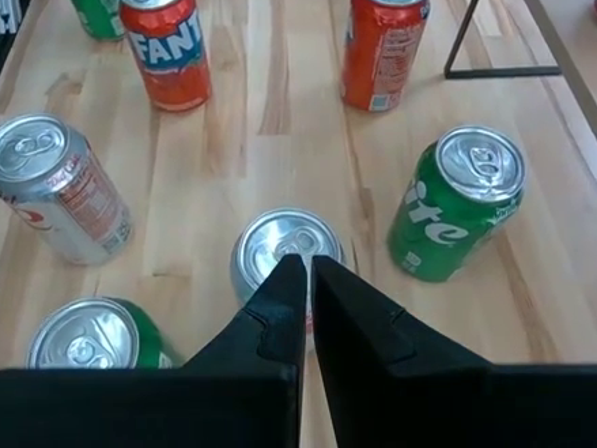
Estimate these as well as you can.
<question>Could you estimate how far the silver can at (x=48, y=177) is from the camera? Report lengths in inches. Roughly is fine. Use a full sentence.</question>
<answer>From the viewpoint of this photo, the silver can at (x=48, y=177) is 11 in away.</answer>
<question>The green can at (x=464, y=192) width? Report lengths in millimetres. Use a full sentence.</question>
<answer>The green can at (x=464, y=192) is roughly 63 mm across.</answer>
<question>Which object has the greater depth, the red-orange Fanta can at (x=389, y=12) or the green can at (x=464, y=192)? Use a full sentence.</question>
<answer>Out of the red-orange Fanta can at (x=389, y=12) and the green can at (x=464, y=192), the one further from the camera is the red-orange Fanta can.</answer>
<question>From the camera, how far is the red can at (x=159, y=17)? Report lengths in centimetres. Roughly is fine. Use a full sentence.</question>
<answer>From the lens, the red can at (x=159, y=17) is about 35 cm away.</answer>
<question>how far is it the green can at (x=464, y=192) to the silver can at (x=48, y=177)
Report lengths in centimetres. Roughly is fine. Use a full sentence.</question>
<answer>Between the green can at (x=464, y=192) and the silver can at (x=48, y=177), the distance is 25 cm.</answer>
